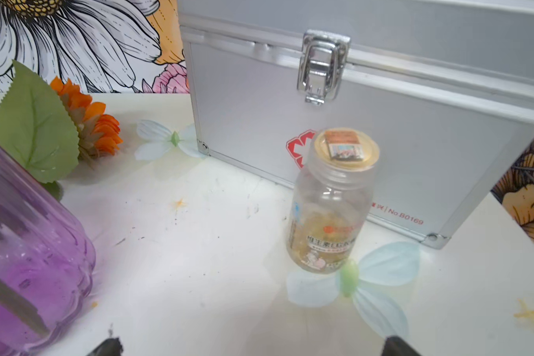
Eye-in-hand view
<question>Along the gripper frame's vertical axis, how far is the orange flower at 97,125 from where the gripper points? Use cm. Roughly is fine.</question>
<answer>The gripper should go 3 cm up.</answer>
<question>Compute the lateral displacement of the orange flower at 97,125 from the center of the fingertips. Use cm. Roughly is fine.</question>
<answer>Roughly 16 cm left.</answer>
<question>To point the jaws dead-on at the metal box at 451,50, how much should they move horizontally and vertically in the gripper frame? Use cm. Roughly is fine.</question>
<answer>Move the gripper 11 cm right and 9 cm up.</answer>
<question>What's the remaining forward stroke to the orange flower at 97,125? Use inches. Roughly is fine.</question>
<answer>Something like 8 in.</answer>
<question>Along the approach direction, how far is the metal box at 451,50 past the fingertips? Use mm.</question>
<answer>Roughly 99 mm.</answer>
